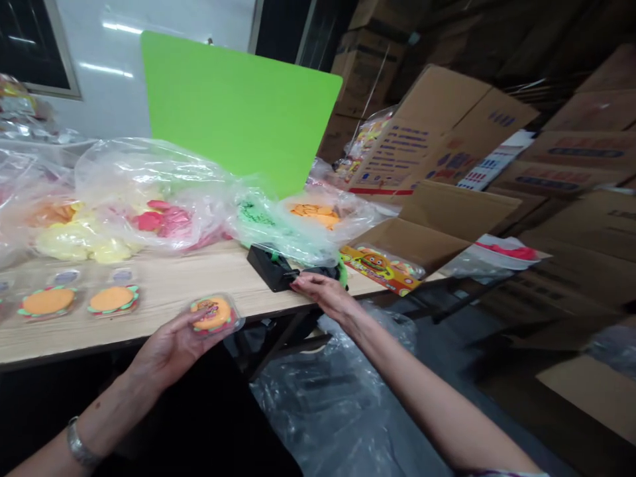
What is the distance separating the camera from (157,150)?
30.7 cm

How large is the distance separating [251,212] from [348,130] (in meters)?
2.06

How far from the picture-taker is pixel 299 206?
0.86 meters

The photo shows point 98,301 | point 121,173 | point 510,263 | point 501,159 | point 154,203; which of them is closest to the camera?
point 98,301

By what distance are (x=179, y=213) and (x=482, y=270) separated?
0.95 metres

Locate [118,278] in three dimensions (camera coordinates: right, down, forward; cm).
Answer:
(-39.6, 11.1, 31.7)

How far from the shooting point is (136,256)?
1.245 feet

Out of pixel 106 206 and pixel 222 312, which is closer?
pixel 222 312

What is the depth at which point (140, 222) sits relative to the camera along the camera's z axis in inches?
16.88

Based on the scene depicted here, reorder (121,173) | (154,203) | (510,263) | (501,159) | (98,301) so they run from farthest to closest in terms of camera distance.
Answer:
(501,159)
(510,263)
(154,203)
(121,173)
(98,301)

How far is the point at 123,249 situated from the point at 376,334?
1.768 ft

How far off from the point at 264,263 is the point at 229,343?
779 mm

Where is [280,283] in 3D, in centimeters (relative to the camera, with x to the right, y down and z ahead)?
(-7.8, 12.8, 43.7)

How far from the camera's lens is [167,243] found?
14.49 inches

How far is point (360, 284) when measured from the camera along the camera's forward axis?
57.2 centimetres

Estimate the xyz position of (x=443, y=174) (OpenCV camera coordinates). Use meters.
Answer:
(0.566, -0.412, 1.251)

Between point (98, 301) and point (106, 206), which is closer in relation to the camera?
point (98, 301)

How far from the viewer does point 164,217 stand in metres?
0.48

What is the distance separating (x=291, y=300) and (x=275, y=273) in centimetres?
8.0

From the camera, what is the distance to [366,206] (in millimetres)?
787

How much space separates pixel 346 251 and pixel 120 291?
54.4 cm

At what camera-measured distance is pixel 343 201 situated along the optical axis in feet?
2.82
